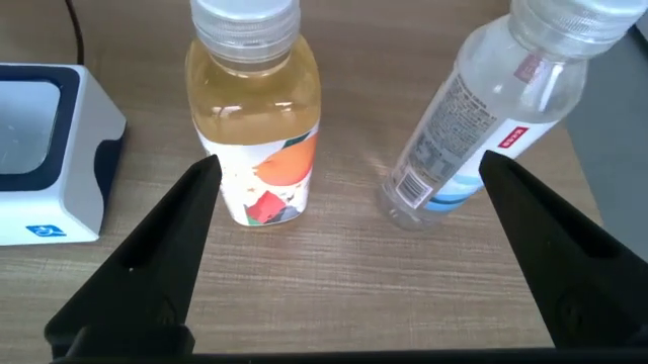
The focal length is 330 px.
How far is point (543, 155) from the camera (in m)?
0.336
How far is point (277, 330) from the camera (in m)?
0.235
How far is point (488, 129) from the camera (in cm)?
15.7
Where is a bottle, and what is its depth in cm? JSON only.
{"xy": [253, 76], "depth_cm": 13.4}
